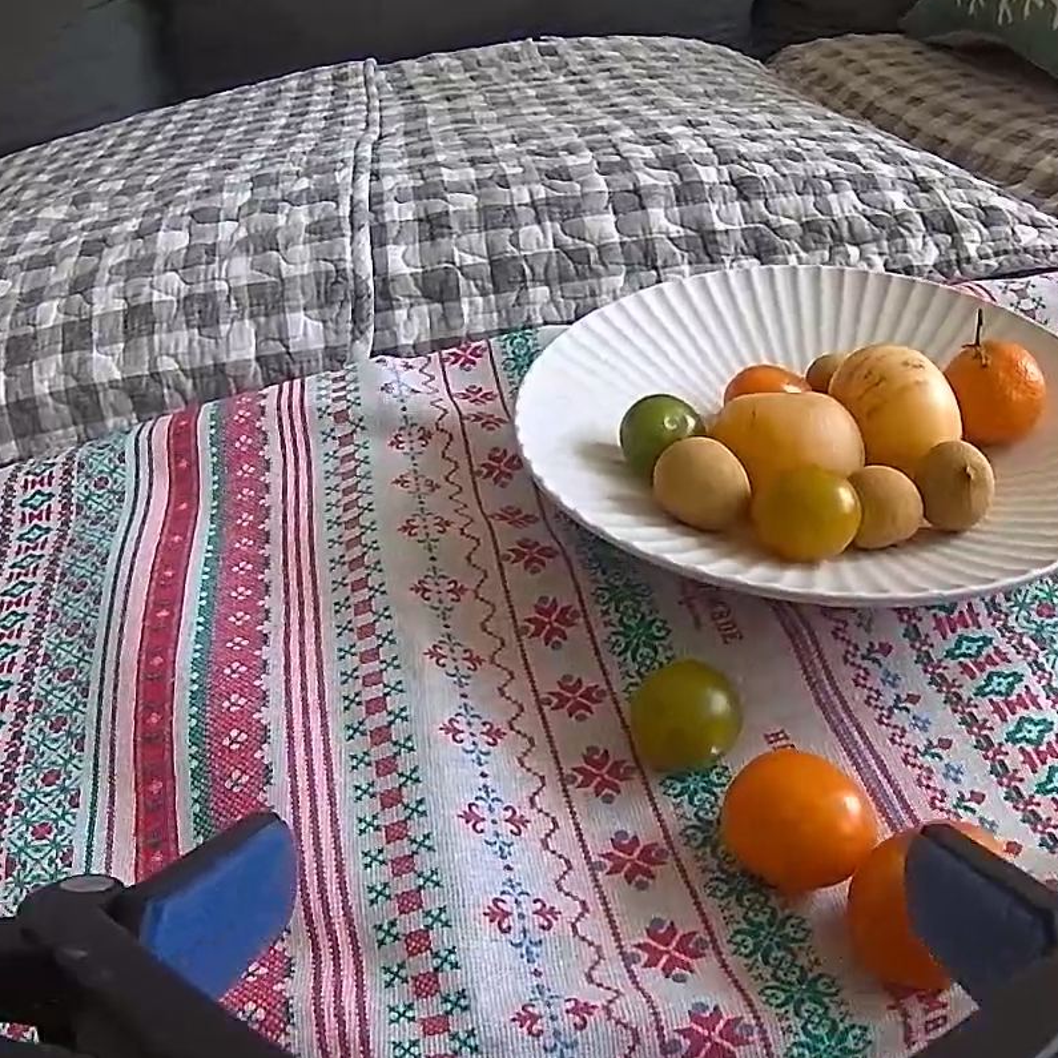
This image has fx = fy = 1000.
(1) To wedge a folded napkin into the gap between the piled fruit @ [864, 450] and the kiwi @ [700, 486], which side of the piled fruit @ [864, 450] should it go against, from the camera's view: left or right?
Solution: left
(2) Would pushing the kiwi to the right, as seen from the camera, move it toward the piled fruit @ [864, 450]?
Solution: yes
